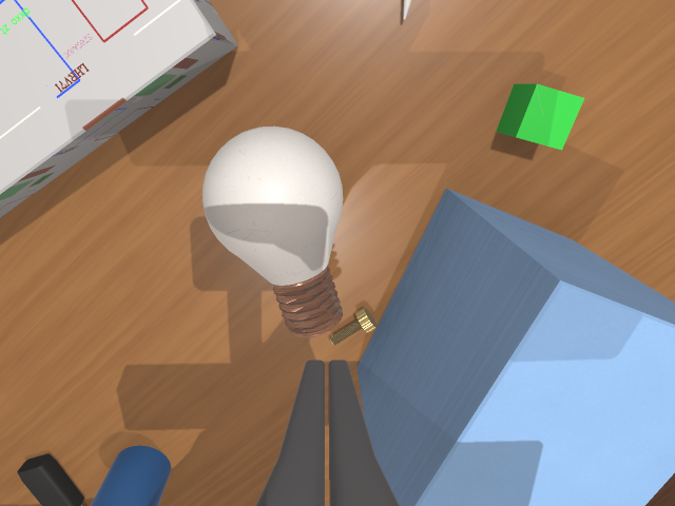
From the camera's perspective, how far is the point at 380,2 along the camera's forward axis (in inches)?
6.61

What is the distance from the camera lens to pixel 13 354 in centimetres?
21.8

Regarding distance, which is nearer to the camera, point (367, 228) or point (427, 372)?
point (427, 372)

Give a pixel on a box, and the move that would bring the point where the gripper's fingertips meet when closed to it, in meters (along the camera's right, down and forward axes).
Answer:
(519, 371), offset (0.051, -0.005, -0.005)

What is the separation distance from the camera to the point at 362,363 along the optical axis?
0.734ft

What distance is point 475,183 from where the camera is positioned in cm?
19.7

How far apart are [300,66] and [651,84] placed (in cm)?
15.0

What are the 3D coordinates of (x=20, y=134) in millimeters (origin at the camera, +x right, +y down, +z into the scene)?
(-103, -39, 140)

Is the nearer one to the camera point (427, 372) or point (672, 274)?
point (427, 372)

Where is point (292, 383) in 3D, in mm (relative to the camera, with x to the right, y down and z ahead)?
(-24, 71, 233)

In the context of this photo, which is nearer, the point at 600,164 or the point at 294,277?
the point at 294,277

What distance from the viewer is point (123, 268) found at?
0.204 meters

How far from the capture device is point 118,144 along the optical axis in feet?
0.600

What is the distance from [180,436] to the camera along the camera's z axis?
243 mm

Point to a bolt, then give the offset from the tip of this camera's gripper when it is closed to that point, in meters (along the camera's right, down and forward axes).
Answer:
(357, 326), offset (0.013, 0.000, 0.094)

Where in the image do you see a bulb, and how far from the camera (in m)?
(281,218), 0.143 m

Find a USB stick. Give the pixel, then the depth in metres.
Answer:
(50, 482), 0.237 metres

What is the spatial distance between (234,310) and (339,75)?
0.396 ft

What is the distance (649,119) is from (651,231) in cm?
5.5

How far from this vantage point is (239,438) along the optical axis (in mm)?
245

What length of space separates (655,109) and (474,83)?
3.25 inches

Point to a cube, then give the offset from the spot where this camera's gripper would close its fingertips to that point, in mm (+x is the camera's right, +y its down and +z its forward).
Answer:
(539, 114), offset (81, -90, 48)
